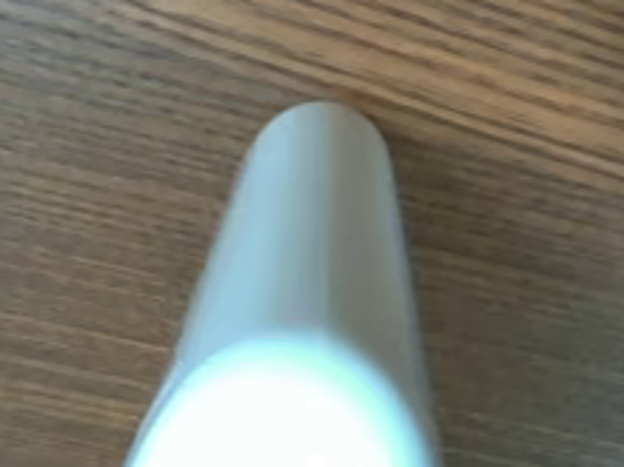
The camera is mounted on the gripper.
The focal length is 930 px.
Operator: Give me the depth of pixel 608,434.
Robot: 0.180 m
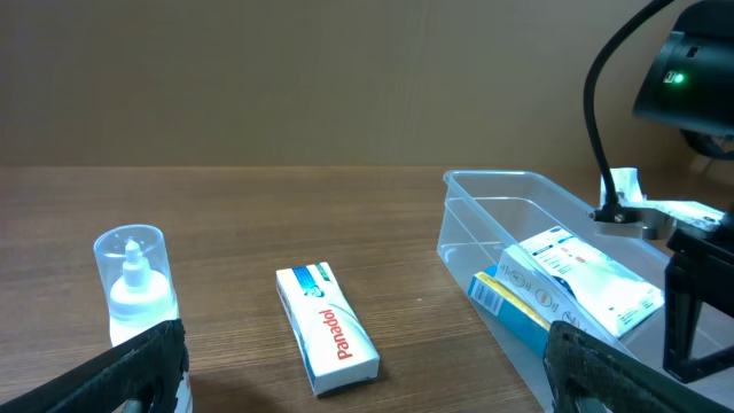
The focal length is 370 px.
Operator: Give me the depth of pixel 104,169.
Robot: 0.534 m
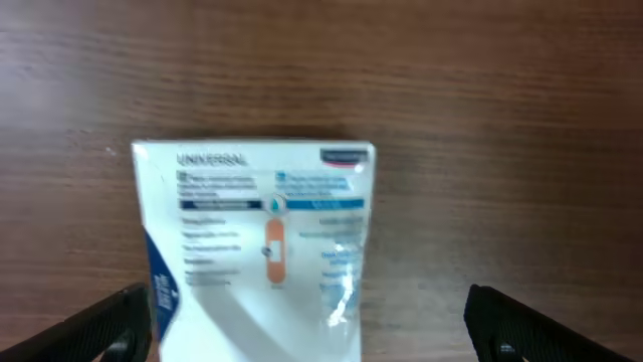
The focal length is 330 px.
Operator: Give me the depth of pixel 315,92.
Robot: 0.143 m
